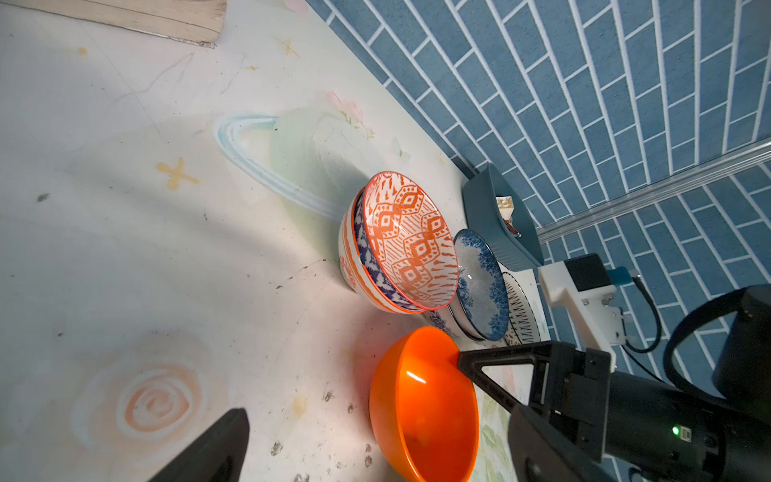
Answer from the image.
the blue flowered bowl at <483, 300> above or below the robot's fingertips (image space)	above
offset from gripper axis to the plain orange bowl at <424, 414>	right 0.044 m; down 0.150 m
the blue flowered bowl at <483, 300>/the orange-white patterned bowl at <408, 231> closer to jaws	the orange-white patterned bowl
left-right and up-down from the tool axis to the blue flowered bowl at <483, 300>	right 0.130 m; down 0.105 m
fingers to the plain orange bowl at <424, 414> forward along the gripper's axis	0.102 m
